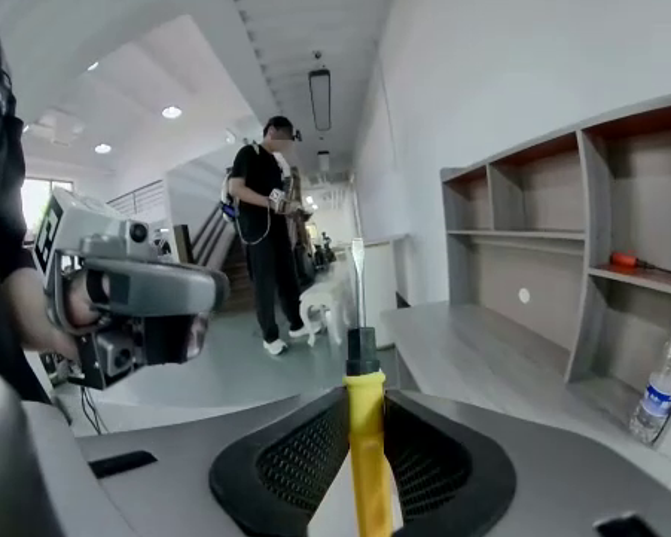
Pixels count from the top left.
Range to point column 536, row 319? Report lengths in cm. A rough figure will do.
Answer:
53 cm.
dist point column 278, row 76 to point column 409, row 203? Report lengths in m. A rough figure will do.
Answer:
1.82 m.
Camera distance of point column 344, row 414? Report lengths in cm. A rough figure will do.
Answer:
10 cm.
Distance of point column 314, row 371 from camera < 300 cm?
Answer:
Yes.
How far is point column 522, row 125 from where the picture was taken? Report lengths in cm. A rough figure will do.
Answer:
47 cm.
